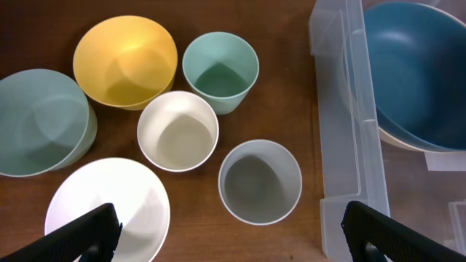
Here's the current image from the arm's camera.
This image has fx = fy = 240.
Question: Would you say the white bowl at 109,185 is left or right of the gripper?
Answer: left

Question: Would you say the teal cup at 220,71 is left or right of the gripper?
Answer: left

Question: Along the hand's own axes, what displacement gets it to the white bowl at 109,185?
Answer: left: 0.143 m, down: 0.103 m, forward: 0.145 m

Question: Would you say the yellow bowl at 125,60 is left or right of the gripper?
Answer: left

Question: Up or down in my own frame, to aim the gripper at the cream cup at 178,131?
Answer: down

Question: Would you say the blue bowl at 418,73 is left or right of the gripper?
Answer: right

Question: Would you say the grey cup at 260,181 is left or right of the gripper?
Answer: right

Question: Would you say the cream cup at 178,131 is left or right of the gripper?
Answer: left

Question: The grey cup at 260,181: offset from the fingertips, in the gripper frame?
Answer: right: 0.033 m, down: 0.111 m, forward: 0.164 m

